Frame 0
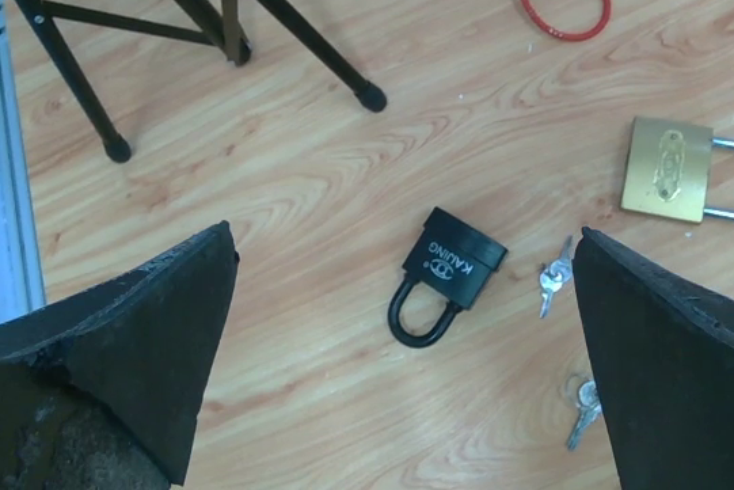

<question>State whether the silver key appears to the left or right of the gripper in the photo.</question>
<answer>Right.</answer>
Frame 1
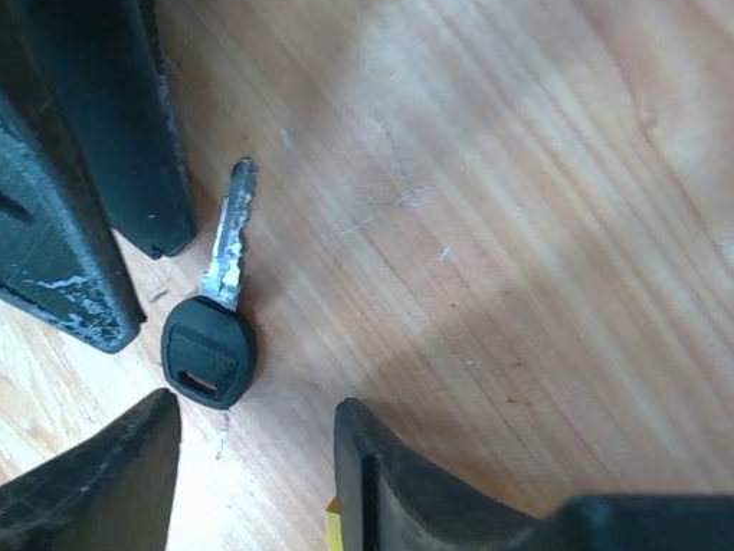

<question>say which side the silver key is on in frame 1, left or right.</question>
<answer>Left.</answer>
